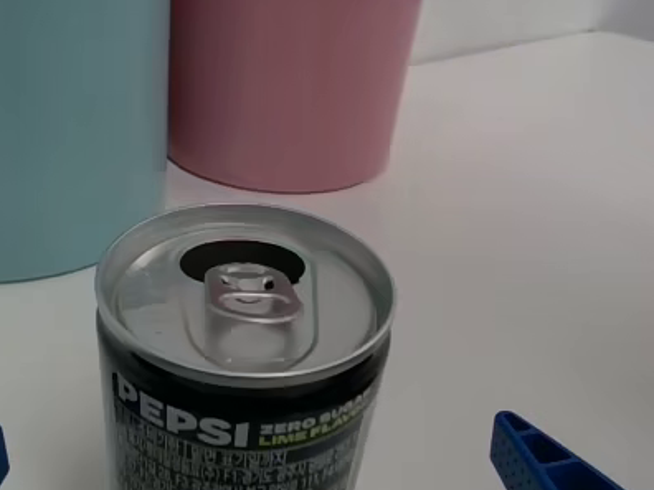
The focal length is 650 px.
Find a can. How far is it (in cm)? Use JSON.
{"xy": [240, 388], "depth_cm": 9.7}
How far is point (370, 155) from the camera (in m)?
0.385
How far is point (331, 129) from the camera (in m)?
0.358
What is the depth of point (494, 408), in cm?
23.6
